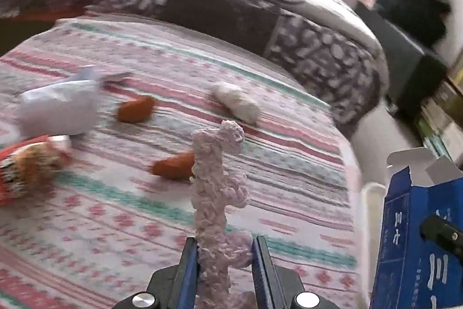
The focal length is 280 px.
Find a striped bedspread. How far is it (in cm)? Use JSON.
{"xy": [57, 237], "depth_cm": 21.4}
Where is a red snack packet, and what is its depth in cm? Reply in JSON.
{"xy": [20, 172], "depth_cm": 19.8}
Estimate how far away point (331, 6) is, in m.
0.629
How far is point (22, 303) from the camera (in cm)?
16.6
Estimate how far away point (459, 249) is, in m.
0.138
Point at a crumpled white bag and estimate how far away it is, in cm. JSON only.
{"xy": [59, 108], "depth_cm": 25.1}
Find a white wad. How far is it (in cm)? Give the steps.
Position in the image: (236, 101)
Endpoints: (217, 82), (257, 120)
Size in the image = sqrt((257 - 217)^2 + (120 - 82)^2) = 55 px
Physical size ≈ 7.9 cm
Depth = focal length * physical size / size in the image = 280 * 7.9 / 55 = 40.2 cm
